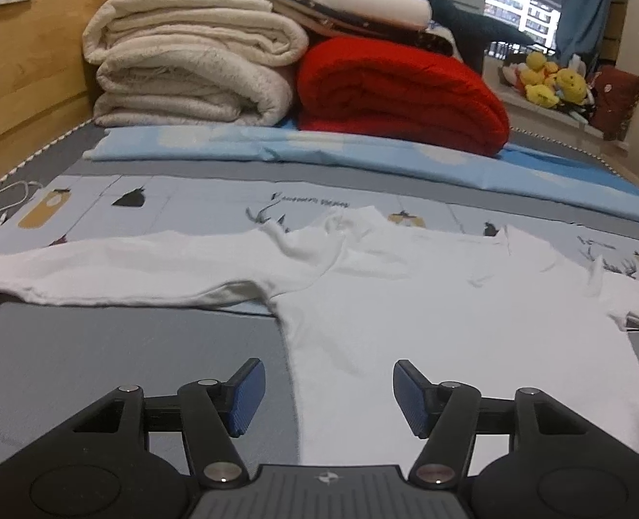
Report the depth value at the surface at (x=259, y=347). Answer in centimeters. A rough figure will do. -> 34 centimeters
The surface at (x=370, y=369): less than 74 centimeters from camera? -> Yes
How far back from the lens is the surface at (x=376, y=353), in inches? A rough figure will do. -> 14 inches
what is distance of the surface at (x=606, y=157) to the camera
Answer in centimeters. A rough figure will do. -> 130 centimeters
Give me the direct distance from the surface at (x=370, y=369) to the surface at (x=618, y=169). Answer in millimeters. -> 1676 millimeters
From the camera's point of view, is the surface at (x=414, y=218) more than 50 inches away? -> No
